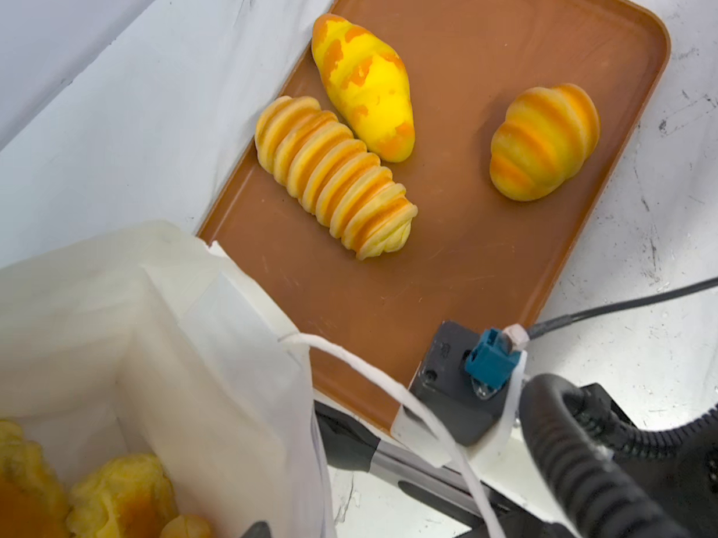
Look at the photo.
what's the camera-frame offset from the orange-brown tray near (498,270) to the yellow roll near (365,86) (left/right, up/down, forward/back)?
10.4 cm to the left, 12.9 cm up, 1.5 cm back.
if the fingers only open to 10 cm, is the yellow roll near (365,86) narrow enough for them?
Yes.
Where is the orange-brown tray near (498,270) vertically in the frame compared to the striped bun, up or down?
Down.
